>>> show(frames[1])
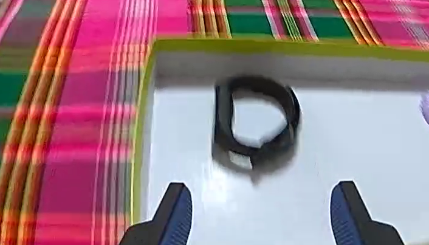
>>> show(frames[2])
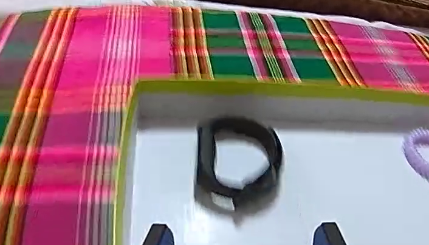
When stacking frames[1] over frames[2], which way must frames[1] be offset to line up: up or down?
down
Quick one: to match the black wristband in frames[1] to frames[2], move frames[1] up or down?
down
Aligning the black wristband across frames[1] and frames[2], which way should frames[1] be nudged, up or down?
down
